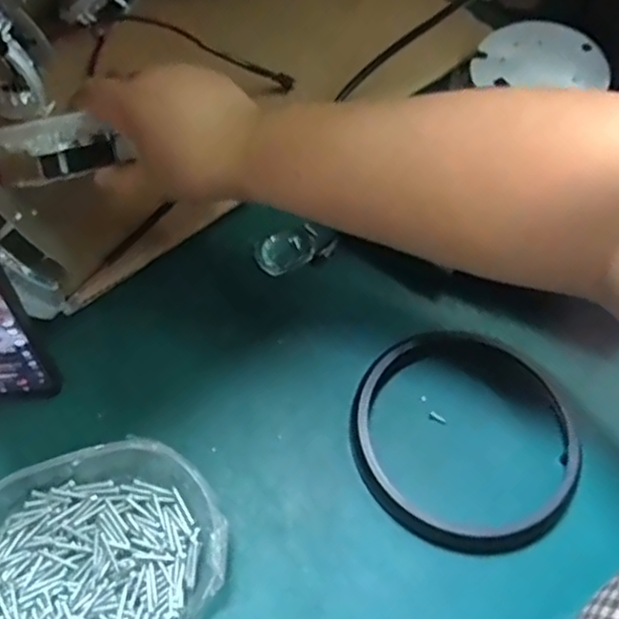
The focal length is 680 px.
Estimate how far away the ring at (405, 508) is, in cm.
41.1
